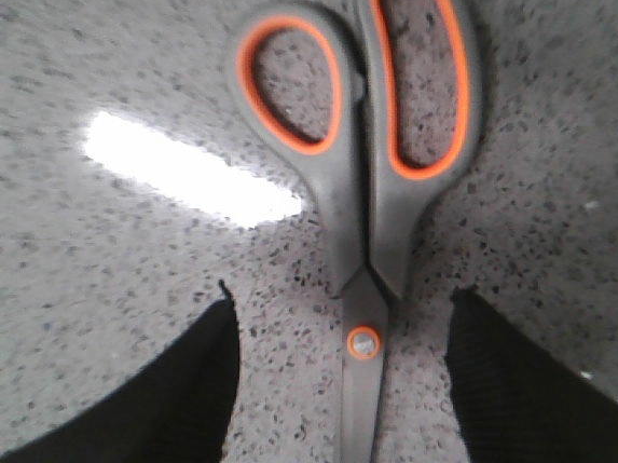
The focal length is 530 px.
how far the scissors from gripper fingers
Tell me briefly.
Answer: 56 millimetres from the fingertips.
